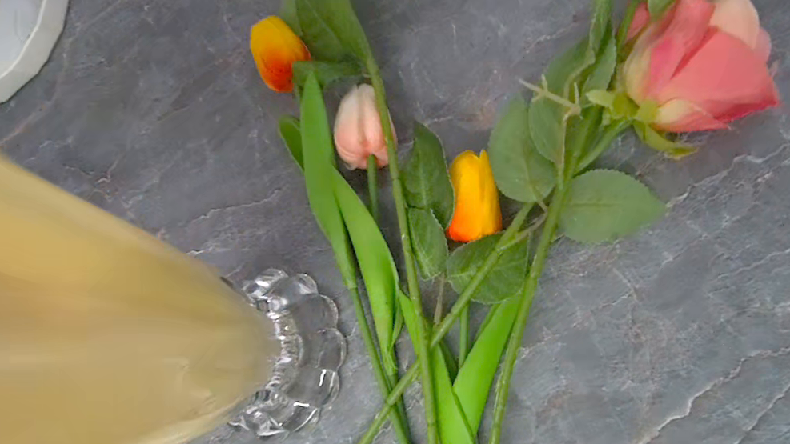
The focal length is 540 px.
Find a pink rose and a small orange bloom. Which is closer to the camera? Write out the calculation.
Pink rose: pixel (695, 70), depth ≈ 22.1 cm
Small orange bloom: pixel (278, 50), depth ≈ 31.8 cm
Depths: 22.1 < 31.8
Closer: pink rose
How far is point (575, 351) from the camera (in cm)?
26.6
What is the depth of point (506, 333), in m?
0.27
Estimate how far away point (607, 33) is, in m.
0.25
